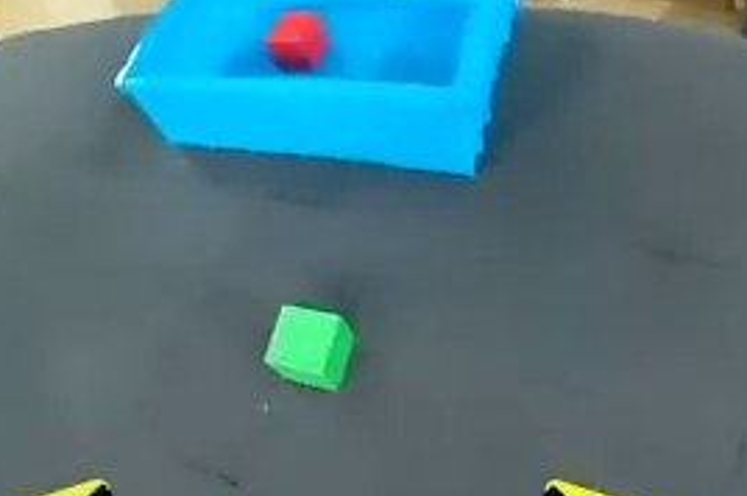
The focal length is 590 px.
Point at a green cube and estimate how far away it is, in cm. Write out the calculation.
Pixel: (313, 344)
Edge pixels: (301, 384), (319, 311)
Size in pixels = sqrt((319 - 301)**2 + (384 - 311)**2) = 75 px
True size ~ 3.5 cm
Distance = focal length * true size / size in pixels = 590 * 3.5 / 75 = 27.5 cm
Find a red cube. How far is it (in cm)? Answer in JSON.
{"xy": [294, 40], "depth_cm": 36.3}
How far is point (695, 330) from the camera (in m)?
0.246
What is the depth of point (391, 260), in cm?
30.8
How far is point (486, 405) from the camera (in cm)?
26.2
